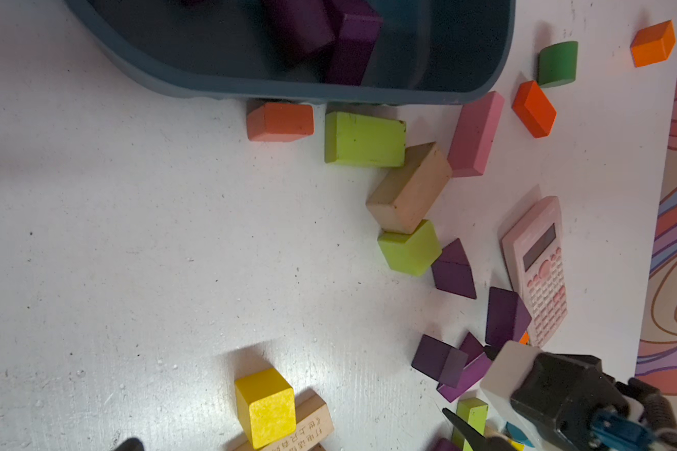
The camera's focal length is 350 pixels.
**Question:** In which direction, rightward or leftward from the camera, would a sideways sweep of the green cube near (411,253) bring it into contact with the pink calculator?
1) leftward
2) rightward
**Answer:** 2

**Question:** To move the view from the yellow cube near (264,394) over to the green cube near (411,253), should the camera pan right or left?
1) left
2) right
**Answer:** 2

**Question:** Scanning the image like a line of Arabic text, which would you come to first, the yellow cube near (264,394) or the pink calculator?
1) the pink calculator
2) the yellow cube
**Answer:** 1

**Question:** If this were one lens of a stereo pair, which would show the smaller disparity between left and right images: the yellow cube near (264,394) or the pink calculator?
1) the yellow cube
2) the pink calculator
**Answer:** 2

